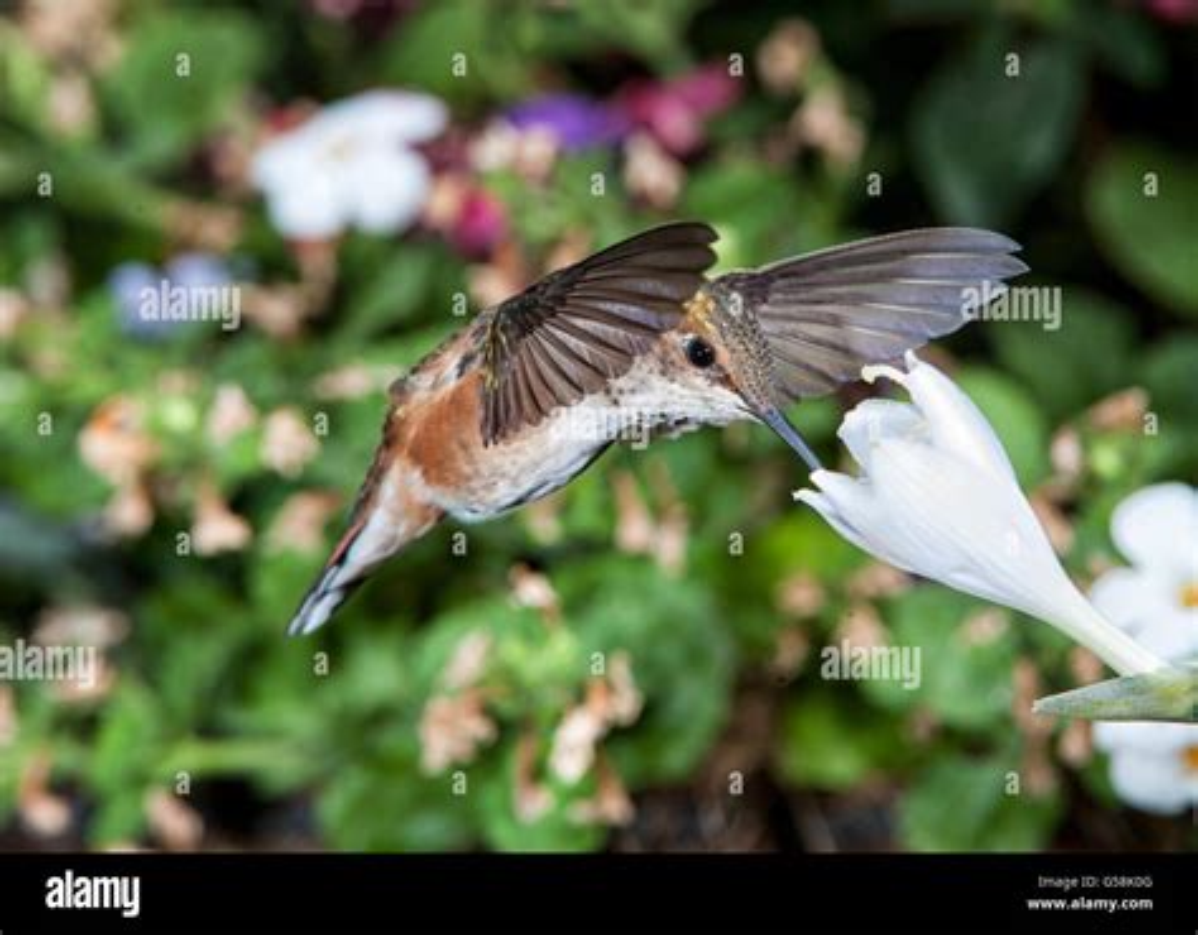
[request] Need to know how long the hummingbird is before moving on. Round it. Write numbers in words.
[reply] Nine centimetres
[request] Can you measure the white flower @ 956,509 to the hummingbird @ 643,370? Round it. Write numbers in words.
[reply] Five centimetres
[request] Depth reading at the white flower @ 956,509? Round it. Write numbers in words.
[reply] Thirty-two centimetres
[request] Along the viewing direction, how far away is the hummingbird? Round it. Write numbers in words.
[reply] Twenty-nine centimetres
